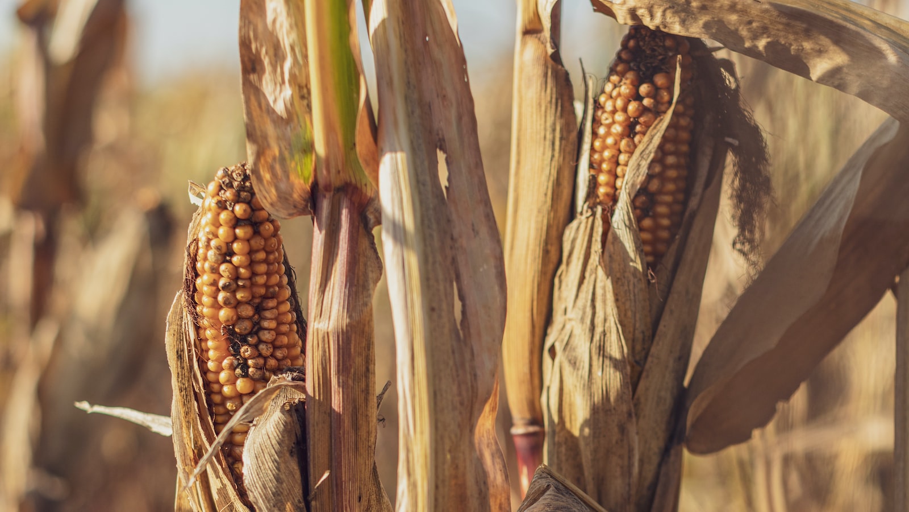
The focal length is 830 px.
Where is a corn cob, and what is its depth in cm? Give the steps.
Position in the image: (241, 302)
Edge pixels: (238, 166), (241, 475)
Apparent size = √((241 − 238)² + (475 − 166)²) = 309 px
Real size ≈ 12.2 cm
Distance from the camera = focal length × real size ÷ apparent size = 830 × 12.2 ÷ 309 = 32.8 cm
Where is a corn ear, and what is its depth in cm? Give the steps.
Position in the image: (630, 127)
Edge pixels: (645, 27), (648, 263)
Apparent size = √((648 − 645)² + (263 − 27)²) = 236 px
Real size ≈ 11.2 cm
Distance from the camera = focal length × real size ÷ apparent size = 830 × 11.2 ÷ 236 = 39.4 cm
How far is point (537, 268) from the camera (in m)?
0.41
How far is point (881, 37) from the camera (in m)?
0.34
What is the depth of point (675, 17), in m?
0.34
